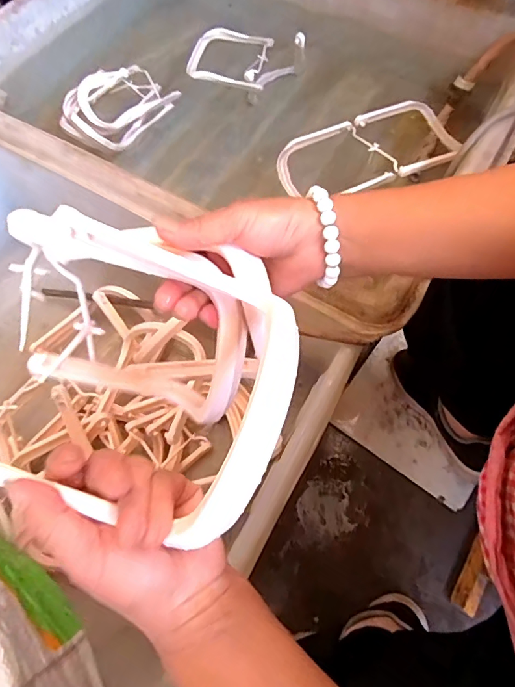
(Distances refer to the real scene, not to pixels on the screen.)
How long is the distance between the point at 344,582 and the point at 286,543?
0.107m

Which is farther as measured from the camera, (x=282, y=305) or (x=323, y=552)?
(x=323, y=552)

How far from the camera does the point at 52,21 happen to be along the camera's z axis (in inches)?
40.40

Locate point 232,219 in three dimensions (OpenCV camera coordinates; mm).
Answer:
(-17, -85, 299)

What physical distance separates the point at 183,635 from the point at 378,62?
1235mm

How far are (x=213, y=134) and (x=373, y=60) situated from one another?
1.476 ft

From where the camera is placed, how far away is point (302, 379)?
0.825m

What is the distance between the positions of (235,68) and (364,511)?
3.282ft

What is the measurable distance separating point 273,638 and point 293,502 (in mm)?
520

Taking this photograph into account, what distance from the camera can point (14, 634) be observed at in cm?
36.4

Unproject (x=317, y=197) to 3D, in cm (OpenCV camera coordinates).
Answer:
(4.3, -10.6, 31.5)

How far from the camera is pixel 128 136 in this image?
0.908 m

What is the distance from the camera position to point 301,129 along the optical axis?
101.0cm

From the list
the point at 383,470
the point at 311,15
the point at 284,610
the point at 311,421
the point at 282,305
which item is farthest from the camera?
the point at 311,15

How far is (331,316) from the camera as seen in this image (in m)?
0.621

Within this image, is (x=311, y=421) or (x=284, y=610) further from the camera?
(x=284, y=610)

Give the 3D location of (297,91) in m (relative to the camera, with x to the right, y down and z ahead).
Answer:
(0.093, -0.575, 0.989)

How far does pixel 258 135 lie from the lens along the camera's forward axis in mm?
1003

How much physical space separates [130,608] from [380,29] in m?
1.252

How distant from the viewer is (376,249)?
32.0 cm

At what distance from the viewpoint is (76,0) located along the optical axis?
1.043m

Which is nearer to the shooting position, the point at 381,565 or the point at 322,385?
the point at 322,385

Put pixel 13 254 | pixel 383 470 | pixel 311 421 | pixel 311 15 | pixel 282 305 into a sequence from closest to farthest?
pixel 282 305
pixel 311 421
pixel 383 470
pixel 13 254
pixel 311 15
